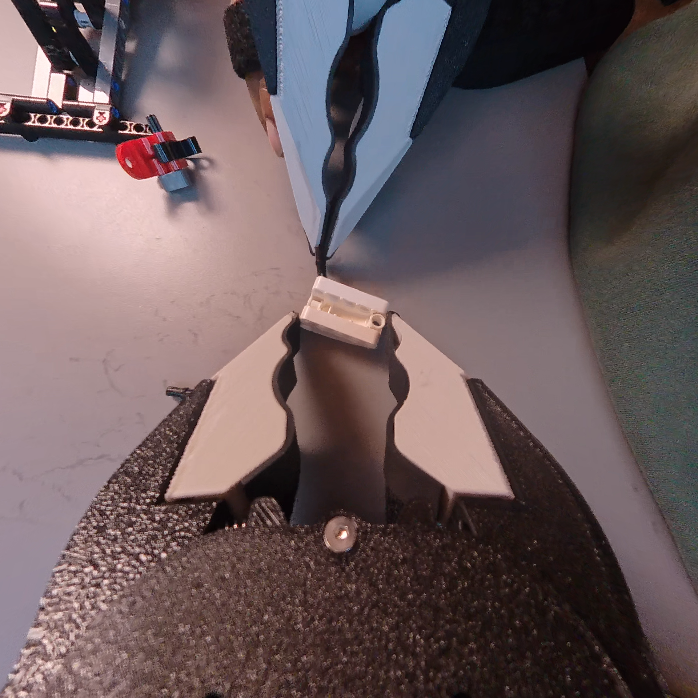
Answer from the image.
camera range to the surface at column 119, row 211 (cm): 16
measured depth of the white lego block at column 345, row 313 (cm): 15
the surface at column 408, row 223 or the surface at column 114, row 501 farther away: surface at column 408, row 223
depth order the surface at column 480, row 310 vs the surface at column 264, row 504 - farther: surface at column 480, row 310
lens-to-surface at column 444, row 53 distance (cm): 11
